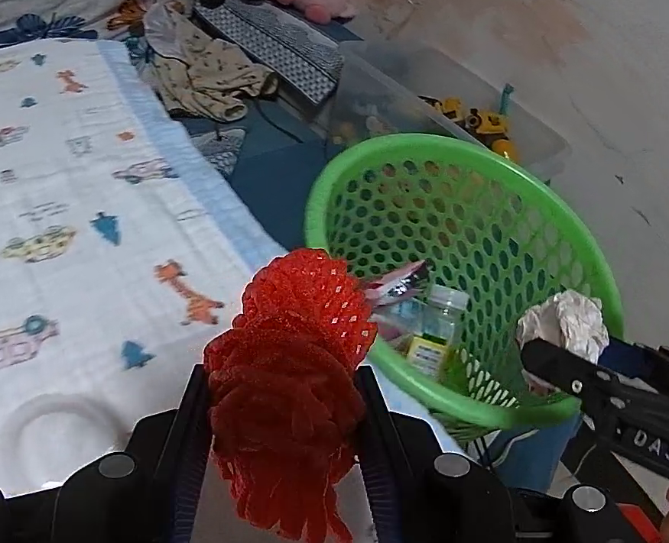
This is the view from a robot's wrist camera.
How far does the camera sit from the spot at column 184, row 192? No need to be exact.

13 in

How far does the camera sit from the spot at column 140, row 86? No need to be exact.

16 in

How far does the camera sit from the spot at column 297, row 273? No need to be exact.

5 in

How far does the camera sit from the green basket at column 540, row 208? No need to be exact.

16 in

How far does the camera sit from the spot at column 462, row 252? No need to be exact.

19 in

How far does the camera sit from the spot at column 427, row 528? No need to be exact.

3 in

